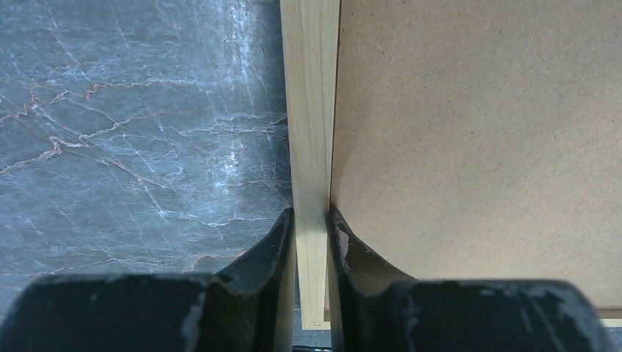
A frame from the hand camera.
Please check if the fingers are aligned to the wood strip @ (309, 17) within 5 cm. no
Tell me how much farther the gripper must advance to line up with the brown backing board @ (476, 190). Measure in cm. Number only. 0.6
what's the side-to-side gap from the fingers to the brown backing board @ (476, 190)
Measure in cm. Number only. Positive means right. 7.6
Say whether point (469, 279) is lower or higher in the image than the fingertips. lower
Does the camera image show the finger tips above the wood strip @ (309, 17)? no
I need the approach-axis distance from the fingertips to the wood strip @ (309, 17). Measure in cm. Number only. 1.2
